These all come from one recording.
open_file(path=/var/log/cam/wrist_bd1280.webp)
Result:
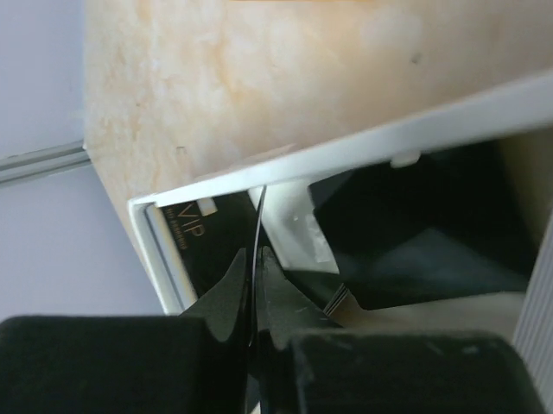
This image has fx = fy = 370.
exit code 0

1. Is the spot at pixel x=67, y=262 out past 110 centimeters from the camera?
No
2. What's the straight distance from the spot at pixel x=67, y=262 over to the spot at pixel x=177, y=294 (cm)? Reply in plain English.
Straight-line distance, the spot at pixel x=67, y=262 to the spot at pixel x=177, y=294: 36.1 centimeters.
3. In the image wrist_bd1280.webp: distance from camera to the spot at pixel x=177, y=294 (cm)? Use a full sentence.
The estimated depth of the spot at pixel x=177, y=294 from the camera is 24.1 centimeters.
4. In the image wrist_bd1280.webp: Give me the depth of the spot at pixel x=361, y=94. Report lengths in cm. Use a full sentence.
From the lens, the spot at pixel x=361, y=94 is about 15.3 centimeters away.
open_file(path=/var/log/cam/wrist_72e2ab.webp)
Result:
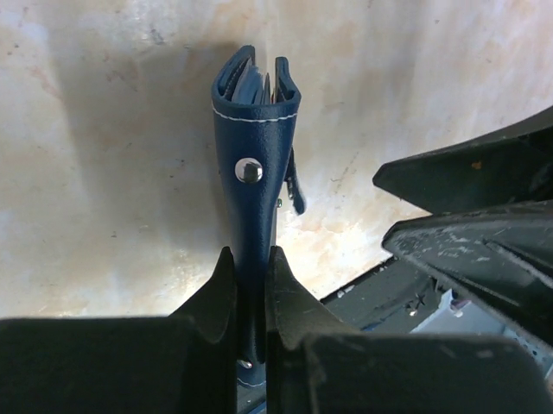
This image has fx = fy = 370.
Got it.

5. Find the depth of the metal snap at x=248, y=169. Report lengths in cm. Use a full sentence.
Measured from the camera, the metal snap at x=248, y=169 is 8.8 centimeters away.
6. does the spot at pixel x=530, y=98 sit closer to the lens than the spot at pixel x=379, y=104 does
No
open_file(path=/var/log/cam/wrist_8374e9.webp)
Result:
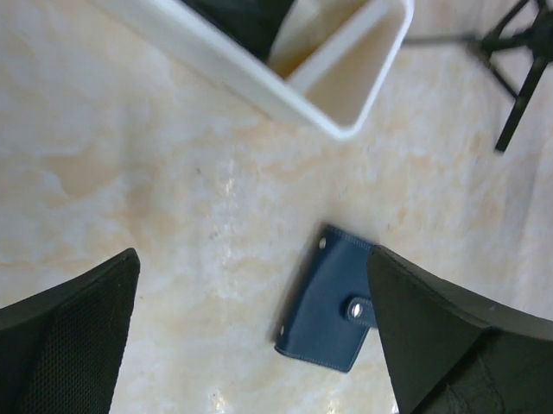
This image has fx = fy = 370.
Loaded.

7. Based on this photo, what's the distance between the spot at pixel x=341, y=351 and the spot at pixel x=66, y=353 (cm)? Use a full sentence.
The direct distance between the spot at pixel x=341, y=351 and the spot at pixel x=66, y=353 works out to 25.1 centimeters.
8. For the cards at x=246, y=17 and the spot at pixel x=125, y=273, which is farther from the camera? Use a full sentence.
Ranking the cards at x=246, y=17 and the spot at pixel x=125, y=273 by depth, the farther comes out as the cards at x=246, y=17.
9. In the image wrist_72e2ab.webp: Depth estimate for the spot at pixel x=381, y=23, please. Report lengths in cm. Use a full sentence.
The photo places the spot at pixel x=381, y=23 at a depth of 19.1 centimeters.
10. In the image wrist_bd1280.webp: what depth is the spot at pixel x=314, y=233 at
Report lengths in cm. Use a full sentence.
The range from the camera to the spot at pixel x=314, y=233 is 19.0 centimeters.
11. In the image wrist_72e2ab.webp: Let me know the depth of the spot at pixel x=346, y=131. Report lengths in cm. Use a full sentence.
Measured from the camera, the spot at pixel x=346, y=131 is 20.8 centimeters away.
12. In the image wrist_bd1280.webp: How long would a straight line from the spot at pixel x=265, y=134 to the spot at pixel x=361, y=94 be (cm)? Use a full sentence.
The spot at pixel x=265, y=134 and the spot at pixel x=361, y=94 are 6.9 centimeters apart.
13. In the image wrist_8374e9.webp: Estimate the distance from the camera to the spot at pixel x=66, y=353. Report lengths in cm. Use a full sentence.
From the lens, the spot at pixel x=66, y=353 is about 8.8 centimeters away.
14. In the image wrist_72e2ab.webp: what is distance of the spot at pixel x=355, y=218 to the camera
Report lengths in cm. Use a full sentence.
Judging by eye, the spot at pixel x=355, y=218 is 25.0 centimeters from the camera.
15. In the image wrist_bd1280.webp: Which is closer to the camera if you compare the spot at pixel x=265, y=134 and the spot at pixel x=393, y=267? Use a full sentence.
Out of the spot at pixel x=265, y=134 and the spot at pixel x=393, y=267, closest to the camera is the spot at pixel x=393, y=267.
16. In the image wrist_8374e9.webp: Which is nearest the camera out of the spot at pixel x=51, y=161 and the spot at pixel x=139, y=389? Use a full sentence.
Measured from the camera, the closer of the spot at pixel x=51, y=161 and the spot at pixel x=139, y=389 is the spot at pixel x=51, y=161.
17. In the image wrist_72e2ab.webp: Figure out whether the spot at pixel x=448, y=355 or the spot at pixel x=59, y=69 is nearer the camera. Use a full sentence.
The nearer to the camera, of the spot at pixel x=59, y=69 and the spot at pixel x=448, y=355, is the spot at pixel x=448, y=355.
